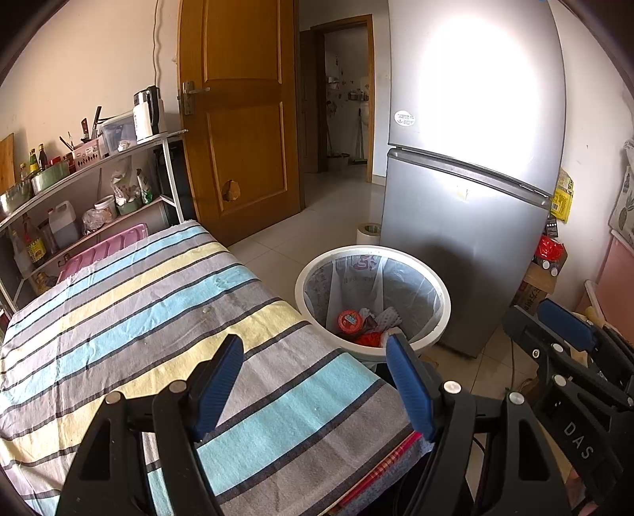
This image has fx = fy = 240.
1. I need to know: is the lined bin near (443, 313) nearer the camera than the spot at (359, 274) is?
Yes.
2. Could you estimate how far the trash near (366, 324) is from the camera?
Approx. 18.1 inches.
3. Would you say the striped cloth near (158, 317) lies more than 8 inches from where the camera is?
Yes.
4. Of the spot at (232, 301) and the spot at (359, 264), which is a longer way from the camera?
The spot at (359, 264).
5. the spot at (478, 345) further than 50 inches from cam
No.
6. How far is the spot at (342, 97) beyond the spot at (486, 282) as seen from the camera?
Approx. 87.0 inches.
7. Depth to the spot at (338, 138), please.
Approx. 119.8 inches.
